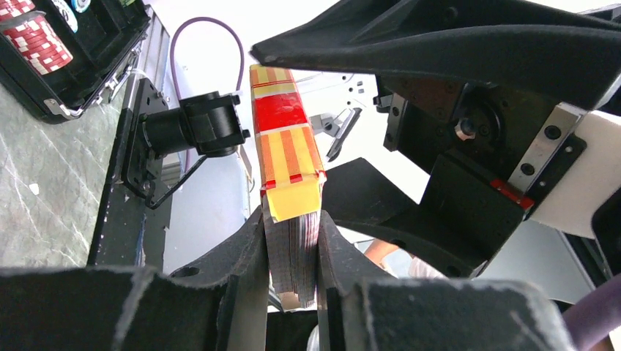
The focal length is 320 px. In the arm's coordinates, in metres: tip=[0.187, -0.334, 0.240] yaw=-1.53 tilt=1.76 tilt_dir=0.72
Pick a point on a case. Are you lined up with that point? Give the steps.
Case: pixel (57, 94)
Going straight down, the gripper lands at: (296, 214)
Gap right in the picture: about -0.125 m
Gap up in the picture: about 0.144 m
Picture right, in the arm's axes = (cos(yaw), sin(yaw)) = (cos(-1.53), sin(-1.53)) = (0.041, -0.999)
Picture up, in the arm's axes = (-sin(yaw), cos(yaw)) = (0.999, 0.041)
Move = gap right * picture right + gap up * picture up = -0.125 * (0.041, -0.999) + 0.144 * (0.999, 0.041) = (0.139, 0.131) m
New position = tip + move = (0.187, -0.334) + (0.139, 0.131) = (0.326, -0.203) m
Length of the move = sqrt(0.139^2 + 0.131^2) = 0.191 m
Lined up (within 0.02 m)? 0.191 >= 0.02, so no
